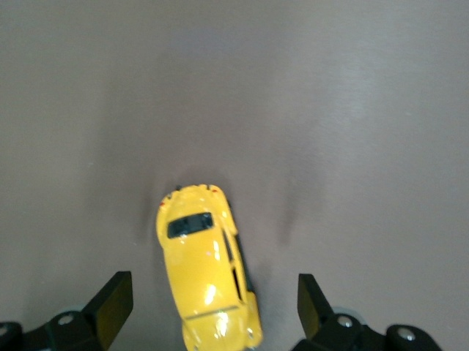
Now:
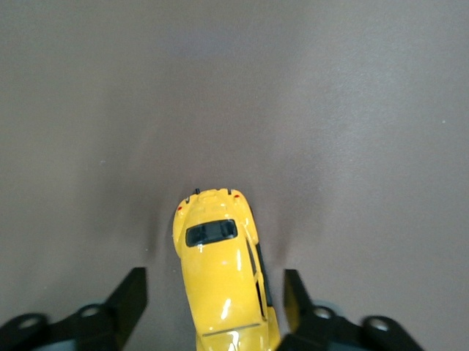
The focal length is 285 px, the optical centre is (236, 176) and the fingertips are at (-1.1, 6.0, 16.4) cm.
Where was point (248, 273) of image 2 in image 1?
[225, 261]
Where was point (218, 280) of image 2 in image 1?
[198, 268]
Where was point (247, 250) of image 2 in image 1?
[223, 240]
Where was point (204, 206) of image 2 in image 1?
[184, 201]
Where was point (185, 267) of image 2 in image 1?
[168, 257]
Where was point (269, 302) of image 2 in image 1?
[249, 288]
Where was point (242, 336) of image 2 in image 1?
[222, 319]
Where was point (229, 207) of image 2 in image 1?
[207, 201]
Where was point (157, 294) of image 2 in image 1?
[147, 283]
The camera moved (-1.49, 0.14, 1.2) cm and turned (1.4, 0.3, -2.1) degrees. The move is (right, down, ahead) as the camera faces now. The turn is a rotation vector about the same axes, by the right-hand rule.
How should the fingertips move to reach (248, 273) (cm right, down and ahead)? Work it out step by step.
Match in image 1: (225, 261)
Lens distortion: small
With the camera's turn undone = (225, 261) rotated by (-1.4, -0.3, 2.1) degrees = (220, 268)
Shift in x = 220 - 248 = -28 px
Pixels from centre = 220 - 236 = -16 px
Depth = (focal length * move right - pixels from centre * move ahead) / shift = (285 * (-1.49) - (-16) * 1.2) / (-28) = (-424.65 - (-19.2)) / (-28) = -405.45 / (-28) = 14.5 cm
Right of the camera = (x - centre x) * depth / focal length = (248 - 236) * 14.5 / 285 = 0.6 cm
Down from the camera = (y - centre y) * depth / focal length = (273 - 176) * 14.5 / 285 = 4.9 cm
From the fingertips = (right, down, depth) - fingertips = (0.6, 4.9, 14.5) - (-1.1, 6.0, 16.4) = (1.7, -1.1, -1.9) cm
Between the fingers? maybe
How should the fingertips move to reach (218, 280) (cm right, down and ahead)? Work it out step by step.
Match in image 1: (198, 268)
Lens distortion: small
With the camera's turn undone = (198, 268) rotated by (-1.4, -0.3, 2.1) degrees = (193, 274)
Shift in x = 193 - 218 = -25 px
Pixels from centre = 193 - 236 = -43 px
Depth = (focal length * move right - pixels from centre * move ahead) / shift = (285 * (-1.49) - (-43) * 1.2) / (-25) = (-424.65 - (-51.6)) / (-25) = -373.05 / (-25) = 14.9 cm
Right of the camera = (x - centre x) * depth / focal length = (218 - 236) * 14.9 / 285 = -0.9 cm
Down from the camera = (y - centre y) * depth / focal length = (280 - 176) * 14.9 / 285 = 5.4 cm
From the fingertips = (right, down, depth) - fingertips = (-0.9, 5.4, 14.9) - (-1.1, 6.0, 16.4) = (0.2, -0.6, -1.5) cm
Between the fingers? yes
